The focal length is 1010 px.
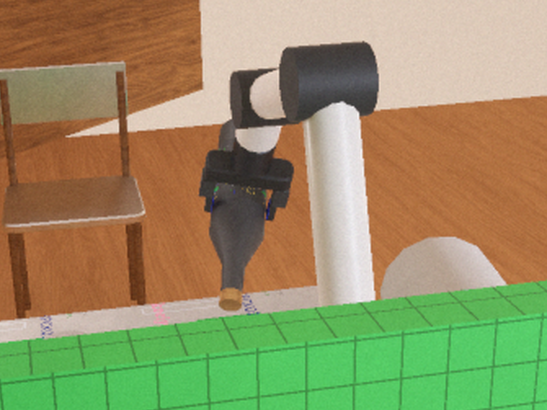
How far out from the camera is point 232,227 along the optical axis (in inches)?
53.51

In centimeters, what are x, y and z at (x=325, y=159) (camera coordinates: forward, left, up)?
(94.1, -4.8, 4.2)

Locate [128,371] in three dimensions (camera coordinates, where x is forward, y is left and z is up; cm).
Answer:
(26.1, 3.8, -4.3)

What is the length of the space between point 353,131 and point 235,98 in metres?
0.304

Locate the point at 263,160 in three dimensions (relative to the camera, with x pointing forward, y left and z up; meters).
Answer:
(1.288, 0.013, 0.056)

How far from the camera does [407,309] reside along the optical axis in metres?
0.291

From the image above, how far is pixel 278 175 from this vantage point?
132.5 centimetres

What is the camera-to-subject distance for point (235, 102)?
4.009 feet

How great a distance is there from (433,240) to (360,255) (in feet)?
0.686

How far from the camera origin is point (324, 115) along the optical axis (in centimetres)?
94.0

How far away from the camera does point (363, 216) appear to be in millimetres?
951

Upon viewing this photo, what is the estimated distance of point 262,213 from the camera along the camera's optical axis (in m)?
1.394

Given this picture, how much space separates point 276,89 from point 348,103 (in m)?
0.132

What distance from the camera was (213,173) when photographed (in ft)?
4.325

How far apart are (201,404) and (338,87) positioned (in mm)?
686

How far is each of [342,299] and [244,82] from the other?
0.356 meters

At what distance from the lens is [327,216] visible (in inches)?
37.13
